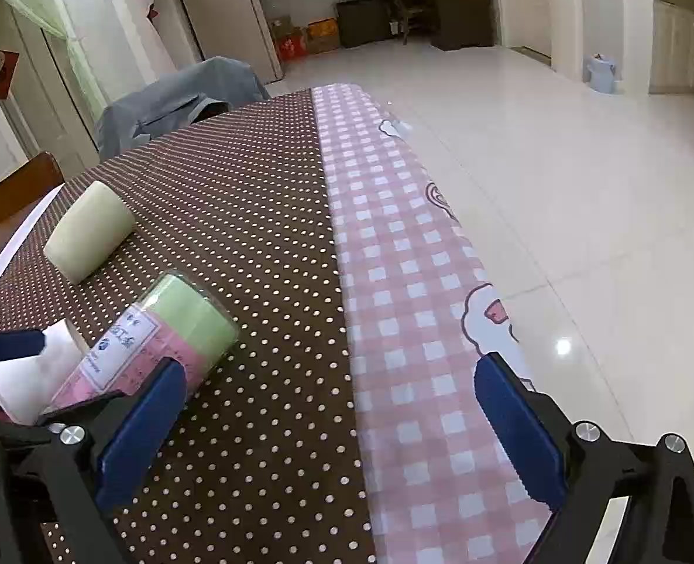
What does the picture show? A gripper is over a table with a polka-dot and checked tablecloth, with several cylindrical objects on the left and a shiny tiled floor beyond.
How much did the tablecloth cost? I can't tell its price from the photo.
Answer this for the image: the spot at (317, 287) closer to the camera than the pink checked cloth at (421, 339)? No.
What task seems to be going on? Handling rolled items on a table
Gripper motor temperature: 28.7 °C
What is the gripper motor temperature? 28.7 °C
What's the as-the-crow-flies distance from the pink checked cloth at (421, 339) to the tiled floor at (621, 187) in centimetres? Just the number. 171.2
